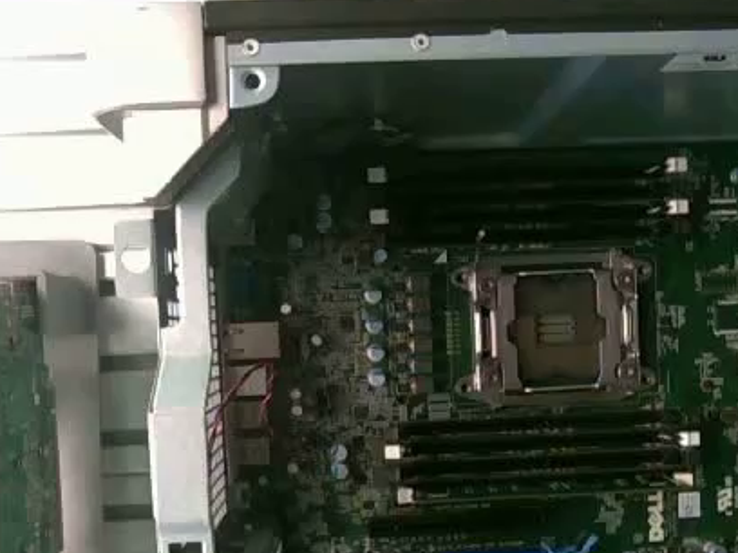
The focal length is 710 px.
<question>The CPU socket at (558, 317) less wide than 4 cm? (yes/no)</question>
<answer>no</answer>
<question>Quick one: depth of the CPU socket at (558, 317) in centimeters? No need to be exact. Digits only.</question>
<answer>36</answer>
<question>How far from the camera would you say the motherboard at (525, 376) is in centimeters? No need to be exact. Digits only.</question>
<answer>36</answer>
